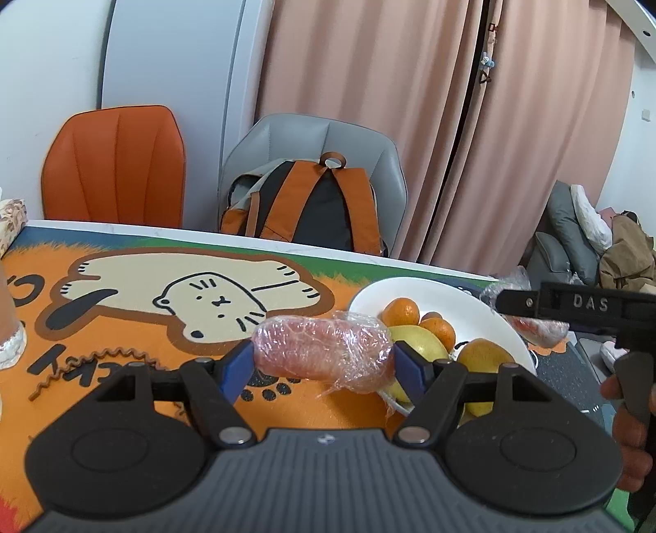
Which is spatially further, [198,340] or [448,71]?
[448,71]

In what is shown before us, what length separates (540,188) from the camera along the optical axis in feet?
5.062

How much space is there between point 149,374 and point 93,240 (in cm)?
40.3

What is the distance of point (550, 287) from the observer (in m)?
0.140

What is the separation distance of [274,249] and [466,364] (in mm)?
297

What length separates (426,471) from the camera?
0.048 m

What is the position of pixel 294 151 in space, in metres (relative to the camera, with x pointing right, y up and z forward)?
(-0.079, 0.320, 0.759)

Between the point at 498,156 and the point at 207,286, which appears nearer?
the point at 207,286

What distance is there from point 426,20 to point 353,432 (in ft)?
5.341

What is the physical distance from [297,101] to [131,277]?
1.245 meters

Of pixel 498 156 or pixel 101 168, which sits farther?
pixel 498 156

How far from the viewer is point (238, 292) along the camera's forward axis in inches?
13.11

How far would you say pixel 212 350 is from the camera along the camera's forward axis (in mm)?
256

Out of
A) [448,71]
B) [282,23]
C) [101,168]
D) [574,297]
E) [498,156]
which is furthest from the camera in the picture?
[498,156]

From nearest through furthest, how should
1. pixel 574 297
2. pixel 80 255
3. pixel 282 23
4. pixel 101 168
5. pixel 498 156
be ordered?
1. pixel 574 297
2. pixel 80 255
3. pixel 101 168
4. pixel 282 23
5. pixel 498 156

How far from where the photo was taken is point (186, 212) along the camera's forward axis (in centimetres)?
97.4

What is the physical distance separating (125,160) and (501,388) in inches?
40.26

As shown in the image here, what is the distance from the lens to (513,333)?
0.968ft

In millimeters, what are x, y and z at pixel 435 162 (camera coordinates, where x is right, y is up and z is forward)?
(567, 563, 1415)

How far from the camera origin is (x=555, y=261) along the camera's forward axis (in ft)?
5.058

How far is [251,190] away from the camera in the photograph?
0.679 metres

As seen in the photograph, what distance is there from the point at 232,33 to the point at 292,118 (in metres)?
0.375

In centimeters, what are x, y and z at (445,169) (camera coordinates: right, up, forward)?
(63.0, 53.4, 142.9)
